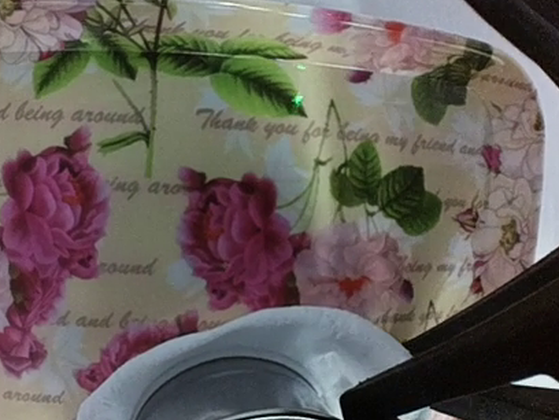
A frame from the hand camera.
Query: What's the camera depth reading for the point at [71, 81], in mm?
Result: 103 millimeters
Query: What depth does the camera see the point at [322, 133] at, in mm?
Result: 122 millimeters
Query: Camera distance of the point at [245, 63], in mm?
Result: 115 millimeters
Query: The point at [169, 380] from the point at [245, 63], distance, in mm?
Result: 83 millimeters
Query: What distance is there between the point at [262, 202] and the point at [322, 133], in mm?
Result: 24 millimeters
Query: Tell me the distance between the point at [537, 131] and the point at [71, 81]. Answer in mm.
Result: 131 millimeters
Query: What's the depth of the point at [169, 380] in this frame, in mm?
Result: 112 millimeters
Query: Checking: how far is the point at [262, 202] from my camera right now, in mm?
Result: 119 millimeters
